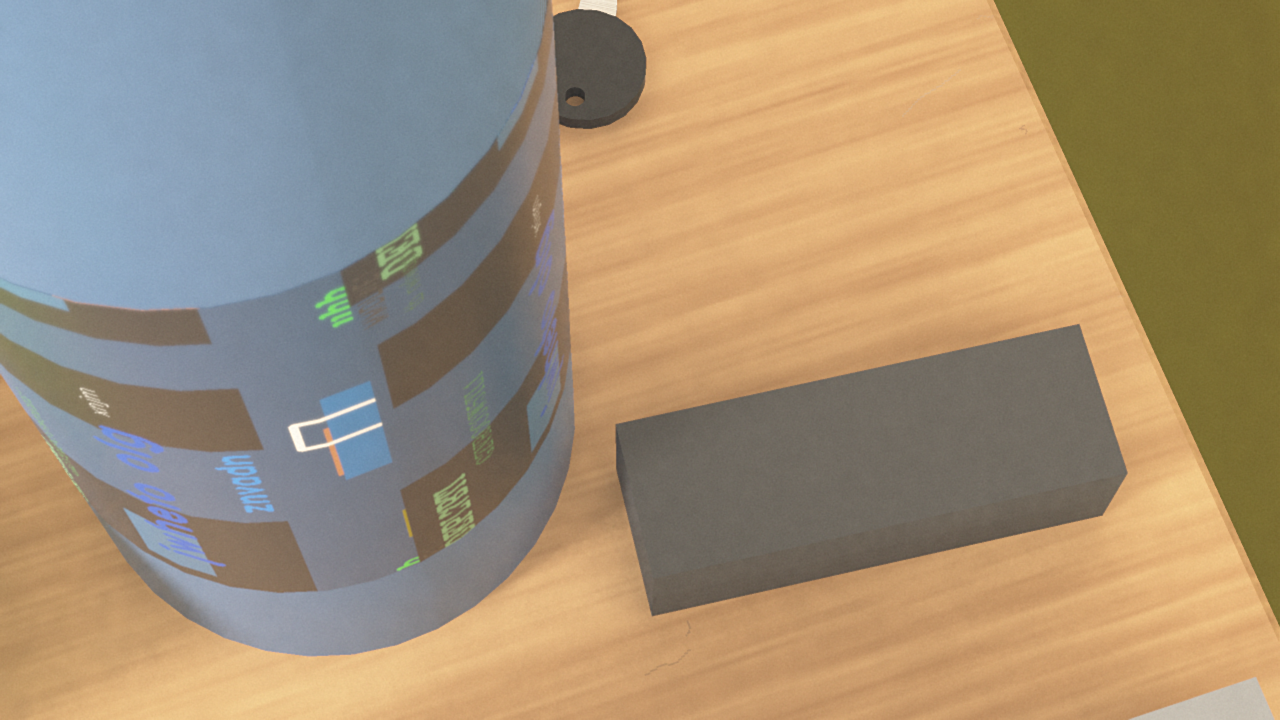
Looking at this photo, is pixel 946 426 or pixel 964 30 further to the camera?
pixel 964 30

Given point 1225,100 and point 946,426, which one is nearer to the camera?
point 946,426

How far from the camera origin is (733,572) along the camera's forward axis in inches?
15.94

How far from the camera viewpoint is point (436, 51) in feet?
0.81

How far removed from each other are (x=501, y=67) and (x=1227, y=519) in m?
0.21

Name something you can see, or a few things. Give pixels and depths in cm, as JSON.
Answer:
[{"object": "key", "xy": [596, 65], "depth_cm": 45.5}]

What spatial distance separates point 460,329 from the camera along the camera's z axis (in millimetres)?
312

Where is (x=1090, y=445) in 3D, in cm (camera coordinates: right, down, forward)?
(7.7, 1.5, 40.6)

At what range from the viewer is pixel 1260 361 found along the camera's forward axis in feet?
2.86

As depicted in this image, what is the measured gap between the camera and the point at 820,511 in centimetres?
40.2

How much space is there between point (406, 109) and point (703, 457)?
0.534ft

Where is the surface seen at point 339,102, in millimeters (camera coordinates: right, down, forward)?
(-30, -26, 241)

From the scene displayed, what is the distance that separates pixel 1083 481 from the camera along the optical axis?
40.4cm

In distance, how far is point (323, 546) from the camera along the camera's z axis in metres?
0.36

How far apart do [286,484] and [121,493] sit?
0.03 meters

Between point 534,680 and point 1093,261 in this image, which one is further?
point 1093,261

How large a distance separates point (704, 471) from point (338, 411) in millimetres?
106

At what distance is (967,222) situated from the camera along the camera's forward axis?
447 mm
